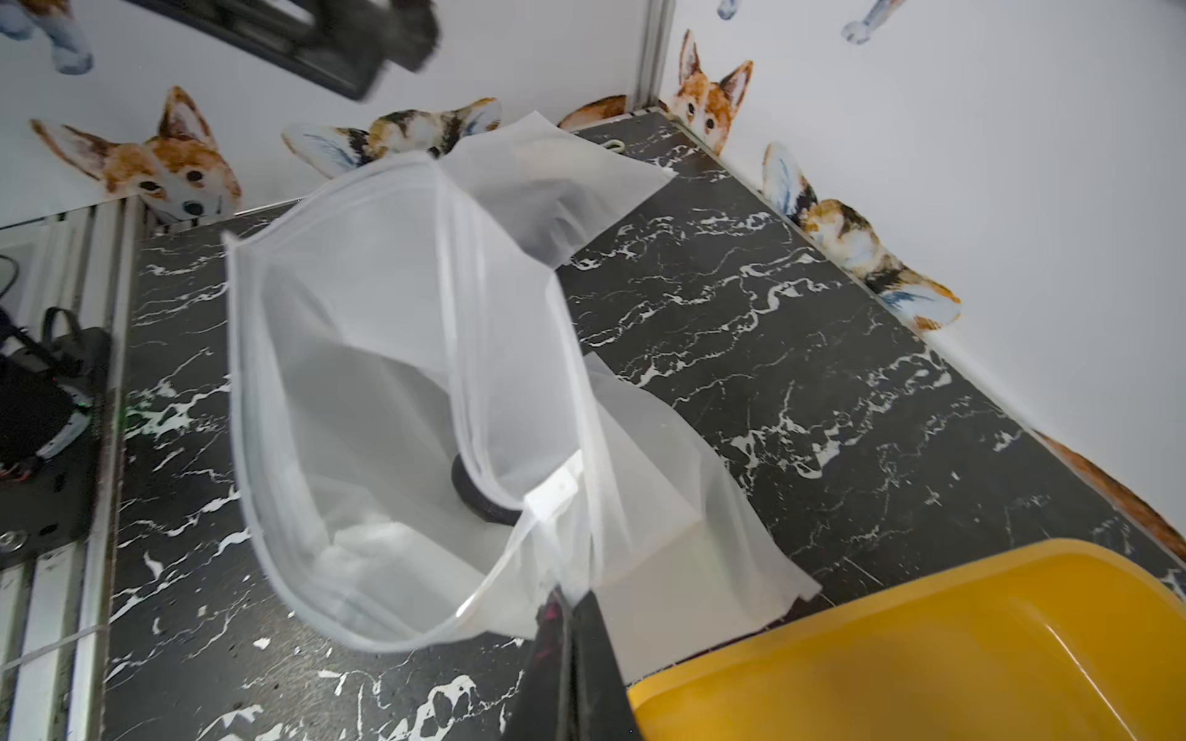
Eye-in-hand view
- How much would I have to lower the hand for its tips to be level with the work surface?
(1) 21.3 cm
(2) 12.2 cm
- 1
